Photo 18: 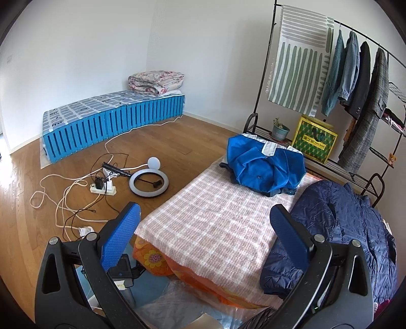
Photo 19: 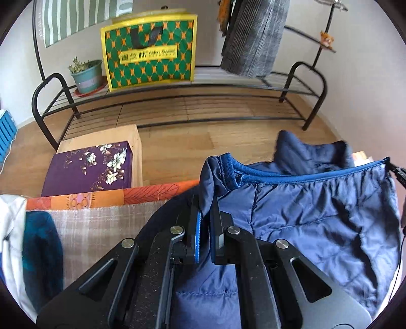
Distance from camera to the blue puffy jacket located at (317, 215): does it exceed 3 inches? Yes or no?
yes
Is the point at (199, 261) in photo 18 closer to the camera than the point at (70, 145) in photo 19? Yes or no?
yes
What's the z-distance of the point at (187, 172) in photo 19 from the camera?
roughly 24.0 inches
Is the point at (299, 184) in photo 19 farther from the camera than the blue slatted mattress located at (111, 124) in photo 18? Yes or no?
no
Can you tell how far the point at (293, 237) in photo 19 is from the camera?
roughly 6.4 inches
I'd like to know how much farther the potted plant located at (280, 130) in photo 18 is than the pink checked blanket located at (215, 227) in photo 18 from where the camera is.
roughly 29.6 inches
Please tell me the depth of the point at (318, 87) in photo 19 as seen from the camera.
roughly 37.6 inches
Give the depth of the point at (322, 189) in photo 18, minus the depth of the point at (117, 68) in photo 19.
4.0 inches
